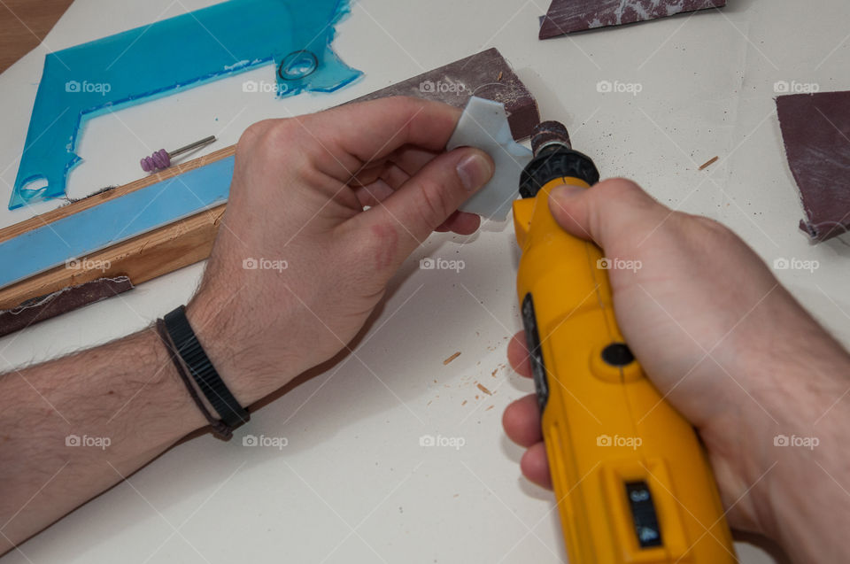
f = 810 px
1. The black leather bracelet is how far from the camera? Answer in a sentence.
The depth of the black leather bracelet is 37.2 cm.
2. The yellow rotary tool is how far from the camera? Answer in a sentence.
The depth of the yellow rotary tool is 29.9 cm.
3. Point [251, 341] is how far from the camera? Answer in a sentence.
The depth of point [251, 341] is 37.0 cm.
